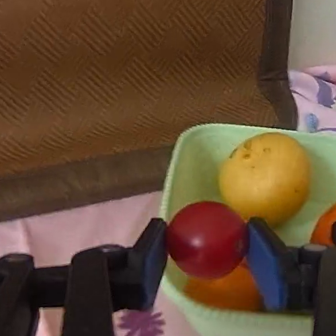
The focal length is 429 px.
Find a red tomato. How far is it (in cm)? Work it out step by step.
Position in the image: (204, 234)
Edge pixels: (207, 201), (207, 279)
Size in pixels = 279 - 201 = 78 px
Physical size ≈ 2.7 cm
Depth = focal length · physical size / size in pixels = 429 · 2.7 / 78 = 14.9 cm
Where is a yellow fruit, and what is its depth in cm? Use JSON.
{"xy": [264, 172], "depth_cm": 26.5}
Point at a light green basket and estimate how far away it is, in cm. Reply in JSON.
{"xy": [232, 319], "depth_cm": 16.6}
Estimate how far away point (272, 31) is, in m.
0.401
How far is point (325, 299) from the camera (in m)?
0.080
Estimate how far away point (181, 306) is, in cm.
17.1
